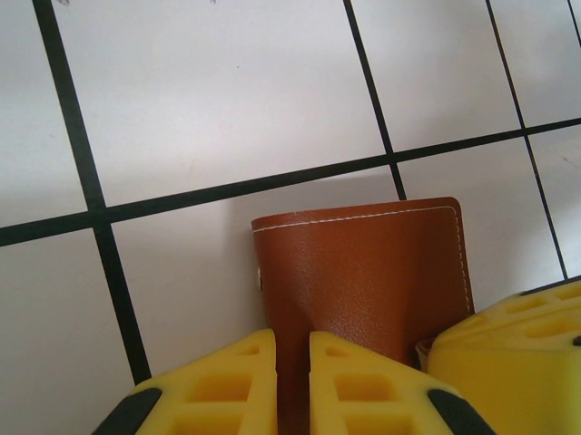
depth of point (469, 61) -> Approx. 17.0 centimetres
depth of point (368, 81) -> Approx. 13.5 centimetres
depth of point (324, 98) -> Approx. 12.3 centimetres
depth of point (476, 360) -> Approx. 8.4 centimetres
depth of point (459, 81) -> Approx. 16.3 centimetres
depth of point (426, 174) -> Approx. 14.3 centimetres
